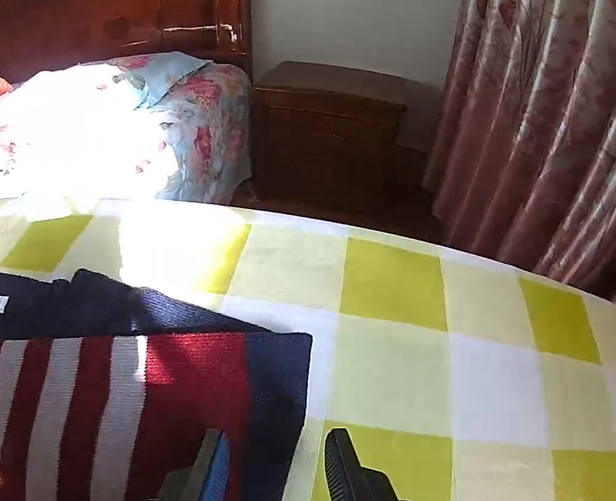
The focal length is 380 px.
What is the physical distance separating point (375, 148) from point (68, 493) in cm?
117.6

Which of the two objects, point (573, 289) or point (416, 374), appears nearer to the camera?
point (416, 374)

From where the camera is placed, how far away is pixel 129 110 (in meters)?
0.876

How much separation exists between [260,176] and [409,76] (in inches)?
26.78

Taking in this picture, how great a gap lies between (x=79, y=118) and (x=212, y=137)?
0.388 m

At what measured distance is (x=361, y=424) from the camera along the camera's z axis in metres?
0.132

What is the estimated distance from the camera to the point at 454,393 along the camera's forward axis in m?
0.145

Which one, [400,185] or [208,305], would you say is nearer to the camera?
[208,305]

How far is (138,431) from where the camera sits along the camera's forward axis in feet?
0.364

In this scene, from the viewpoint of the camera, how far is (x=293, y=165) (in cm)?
124.8

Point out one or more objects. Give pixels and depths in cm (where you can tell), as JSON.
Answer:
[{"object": "sweater", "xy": [41, 401], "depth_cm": 11.3}, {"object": "wooden nightstand", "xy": [328, 120], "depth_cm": 112.9}, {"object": "wooden headboard", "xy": [126, 16]}]

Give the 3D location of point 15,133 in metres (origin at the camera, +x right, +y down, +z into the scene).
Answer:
(-0.589, -0.292, 0.590)

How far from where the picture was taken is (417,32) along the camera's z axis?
1.160 m

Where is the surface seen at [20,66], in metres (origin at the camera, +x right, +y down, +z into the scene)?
(-1.314, -1.011, 1.275)

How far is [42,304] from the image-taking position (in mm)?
158

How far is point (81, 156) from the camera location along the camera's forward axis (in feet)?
2.223

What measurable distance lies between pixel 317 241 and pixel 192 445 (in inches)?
5.05

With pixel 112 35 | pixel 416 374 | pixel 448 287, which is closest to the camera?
pixel 416 374
